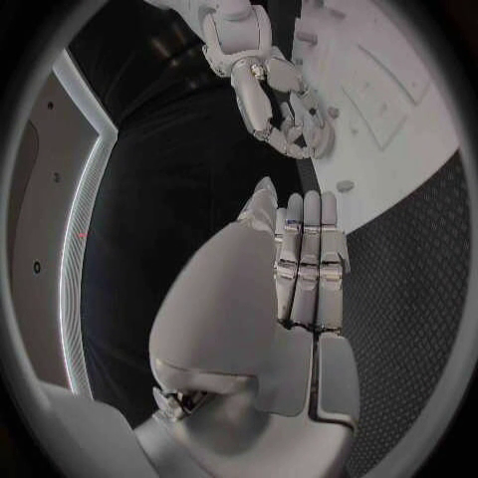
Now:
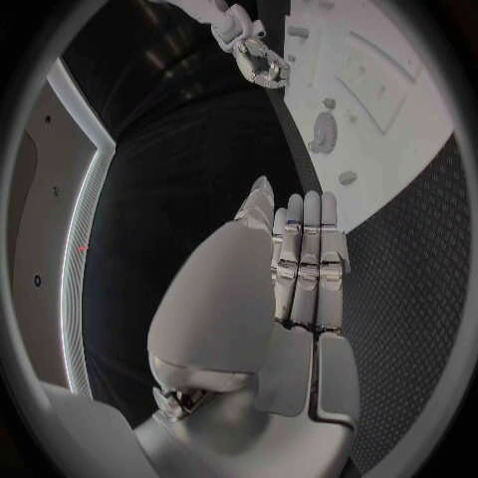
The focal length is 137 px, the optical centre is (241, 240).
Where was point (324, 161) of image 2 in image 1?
[324, 167]
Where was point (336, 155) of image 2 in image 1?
[335, 163]
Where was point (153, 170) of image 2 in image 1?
[155, 160]
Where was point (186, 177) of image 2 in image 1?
[188, 168]
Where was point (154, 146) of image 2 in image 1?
[157, 136]
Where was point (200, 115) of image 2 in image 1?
[204, 106]
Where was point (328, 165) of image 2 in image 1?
[327, 171]
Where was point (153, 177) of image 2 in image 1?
[155, 167]
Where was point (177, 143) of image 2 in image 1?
[180, 134]
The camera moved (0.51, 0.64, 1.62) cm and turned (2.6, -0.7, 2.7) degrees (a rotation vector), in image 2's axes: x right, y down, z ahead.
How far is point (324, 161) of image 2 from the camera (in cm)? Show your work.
Match in image 1: (324, 167)
Lens distortion: too large to triangulate
Depth: about 22.7 cm
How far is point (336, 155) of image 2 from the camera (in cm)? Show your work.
Match in image 1: (335, 163)
Lens distortion: too large to triangulate
Depth: about 18.7 cm
